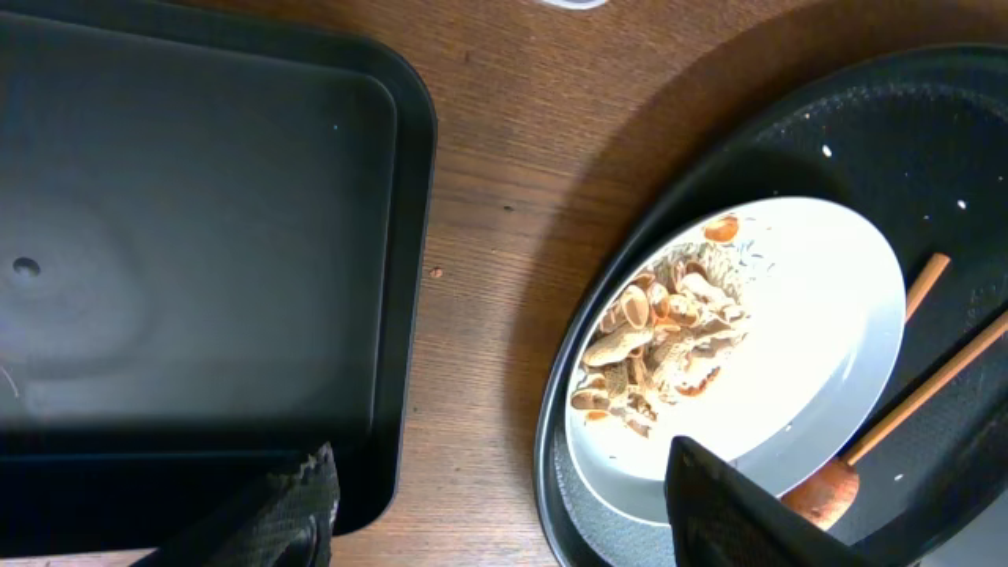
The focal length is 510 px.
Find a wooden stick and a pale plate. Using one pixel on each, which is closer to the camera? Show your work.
Wooden stick: pixel (856, 455), depth ~ 32.2 cm
Pale plate: pixel (785, 403), depth ~ 29.2 cm
Depths: 29.2 < 32.2
Closer: pale plate
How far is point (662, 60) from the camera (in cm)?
20.9
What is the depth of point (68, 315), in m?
0.189
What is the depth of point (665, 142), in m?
0.222
